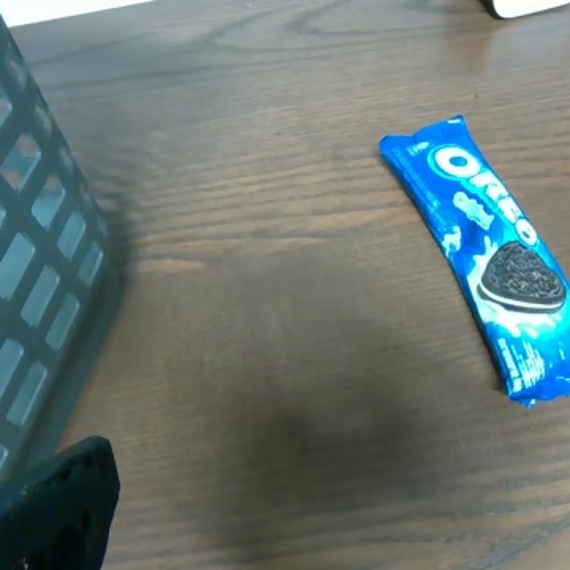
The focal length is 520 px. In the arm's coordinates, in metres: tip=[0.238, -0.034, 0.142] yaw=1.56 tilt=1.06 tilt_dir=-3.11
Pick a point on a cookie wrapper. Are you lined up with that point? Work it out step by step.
Cookie wrapper: at (554, 361)
Where the gripper would land, going straight down: (377, 566)
Error right in the picture ≈ 0.086 m
Error up in the picture ≈ 0.083 m
Picture right, in the arm's axes = (cos(yaw), sin(yaw)) = (cos(1.56), sin(1.56)) = (0.011, 1.000)
Picture up, in the arm's axes = (-sin(yaw), cos(yaw)) = (-1.000, 0.011)
Move = error right × picture right + error up × picture up = 0.086 × (0.011, 1.000) + 0.083 × (-1.000, 0.011) = (-0.082, 0.087) m
New position = tip + move = (0.238, -0.034) + (-0.082, 0.087) = (0.156, 0.053) m
Length of the move = √((-0.082)² + 0.087²) = 0.120 m
Lined up (within 0.02 m)? 0.120 ≥ 0.02, so no
